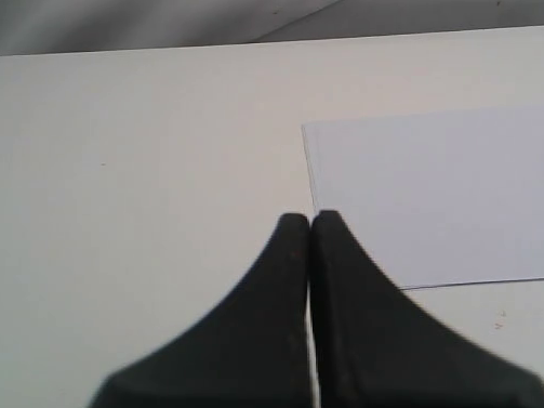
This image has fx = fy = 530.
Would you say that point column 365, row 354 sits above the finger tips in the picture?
No.
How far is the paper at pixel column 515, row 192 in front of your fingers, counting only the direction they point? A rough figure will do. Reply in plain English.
In the gripper's forward direction, the gap from the tips to the paper at pixel column 515, row 192 measures 30 cm.
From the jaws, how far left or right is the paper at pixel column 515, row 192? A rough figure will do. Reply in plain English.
Lining my fingers up with the paper at pixel column 515, row 192 takes a sideways move of 18 cm right.
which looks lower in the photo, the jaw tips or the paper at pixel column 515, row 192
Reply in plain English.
In the photo, the jaw tips appear lower than the paper at pixel column 515, row 192.
